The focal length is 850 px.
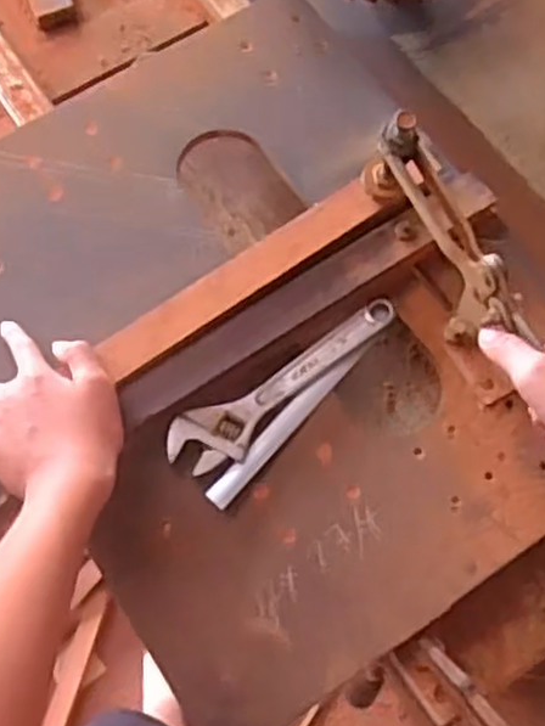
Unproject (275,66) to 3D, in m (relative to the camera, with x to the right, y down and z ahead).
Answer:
(0.003, -0.253, 0.735)

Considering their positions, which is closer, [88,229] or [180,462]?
[180,462]

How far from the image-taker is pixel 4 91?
0.755 metres

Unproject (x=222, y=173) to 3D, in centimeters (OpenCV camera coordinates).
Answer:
(-4.5, -16.7, 75.6)

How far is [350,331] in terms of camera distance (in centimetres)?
63.3

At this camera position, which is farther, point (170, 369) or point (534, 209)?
point (534, 209)

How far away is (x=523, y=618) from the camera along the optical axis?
23.85 inches

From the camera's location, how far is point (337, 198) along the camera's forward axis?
0.644 m

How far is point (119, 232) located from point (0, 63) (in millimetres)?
223

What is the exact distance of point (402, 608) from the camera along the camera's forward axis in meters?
0.560

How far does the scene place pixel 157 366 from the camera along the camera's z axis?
1.946 feet

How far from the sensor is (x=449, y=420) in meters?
0.616

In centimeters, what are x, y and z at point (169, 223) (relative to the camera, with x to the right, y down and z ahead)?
(-8.2, -11.1, 68.0)

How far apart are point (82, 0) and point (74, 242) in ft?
1.024

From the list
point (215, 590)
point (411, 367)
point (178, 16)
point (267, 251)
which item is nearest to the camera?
point (215, 590)

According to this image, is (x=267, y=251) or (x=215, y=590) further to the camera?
(x=267, y=251)

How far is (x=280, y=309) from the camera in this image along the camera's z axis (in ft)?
2.040

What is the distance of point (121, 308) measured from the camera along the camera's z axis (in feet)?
2.167

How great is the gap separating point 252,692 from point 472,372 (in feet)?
0.886

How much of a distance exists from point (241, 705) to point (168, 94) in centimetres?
49.0

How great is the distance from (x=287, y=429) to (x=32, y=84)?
0.396 meters

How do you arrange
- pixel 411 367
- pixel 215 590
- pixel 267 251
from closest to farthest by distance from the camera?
1. pixel 215 590
2. pixel 267 251
3. pixel 411 367

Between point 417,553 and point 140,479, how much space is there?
0.641ft
